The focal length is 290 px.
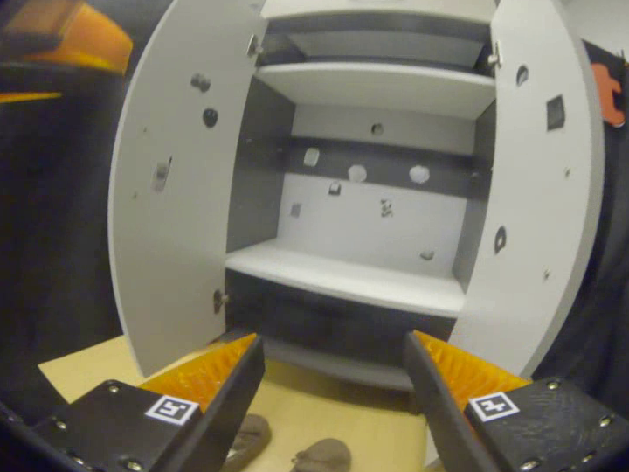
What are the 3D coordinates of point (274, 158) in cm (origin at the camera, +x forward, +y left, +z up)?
(67.6, 10.2, 21.9)

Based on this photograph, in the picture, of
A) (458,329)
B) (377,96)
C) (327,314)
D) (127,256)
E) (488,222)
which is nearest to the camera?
(127,256)

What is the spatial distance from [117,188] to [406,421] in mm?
674

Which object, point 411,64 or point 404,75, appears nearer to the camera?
point 404,75

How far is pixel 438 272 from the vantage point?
2.241ft

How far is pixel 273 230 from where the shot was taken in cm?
77.0

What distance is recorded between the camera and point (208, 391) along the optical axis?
9.0cm

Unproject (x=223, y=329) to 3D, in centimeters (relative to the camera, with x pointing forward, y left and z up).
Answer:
(56.4, 20.2, -23.4)

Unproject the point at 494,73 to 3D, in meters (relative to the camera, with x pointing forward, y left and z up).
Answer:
(0.330, -0.302, 0.312)

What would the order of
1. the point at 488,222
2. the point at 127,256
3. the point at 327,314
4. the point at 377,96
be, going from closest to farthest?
the point at 127,256, the point at 488,222, the point at 377,96, the point at 327,314

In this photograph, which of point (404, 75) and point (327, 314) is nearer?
point (404, 75)

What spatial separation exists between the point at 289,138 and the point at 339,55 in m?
0.310

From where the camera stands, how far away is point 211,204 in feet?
1.513

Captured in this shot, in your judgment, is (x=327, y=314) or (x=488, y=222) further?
(x=327, y=314)

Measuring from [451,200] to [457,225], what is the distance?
0.073 metres

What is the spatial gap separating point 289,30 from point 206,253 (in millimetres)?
582

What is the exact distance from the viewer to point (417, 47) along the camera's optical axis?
49.0 centimetres

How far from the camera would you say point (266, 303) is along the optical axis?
2.369 feet

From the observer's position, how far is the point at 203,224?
0.452 m

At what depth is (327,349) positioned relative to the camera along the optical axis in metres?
0.545

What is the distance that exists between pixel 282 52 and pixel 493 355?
77.1 cm

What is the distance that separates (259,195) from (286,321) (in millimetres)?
344

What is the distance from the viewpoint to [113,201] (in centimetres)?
27.3
